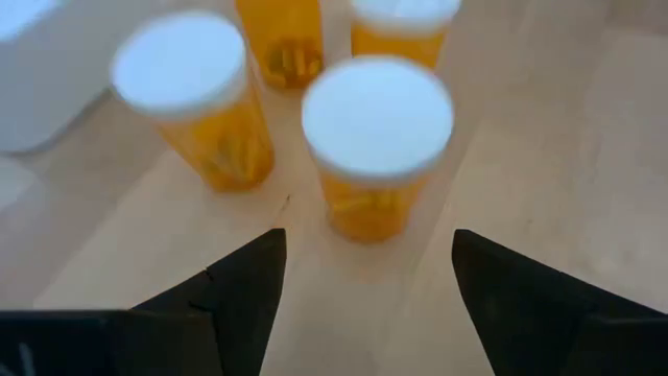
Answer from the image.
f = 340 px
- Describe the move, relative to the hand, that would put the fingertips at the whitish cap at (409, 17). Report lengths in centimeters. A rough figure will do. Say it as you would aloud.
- Two centimetres to the right, seven centimetres up and five centimetres forward
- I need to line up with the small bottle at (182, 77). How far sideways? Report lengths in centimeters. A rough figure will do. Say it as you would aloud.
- Six centimetres to the left
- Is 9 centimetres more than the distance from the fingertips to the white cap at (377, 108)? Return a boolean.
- True
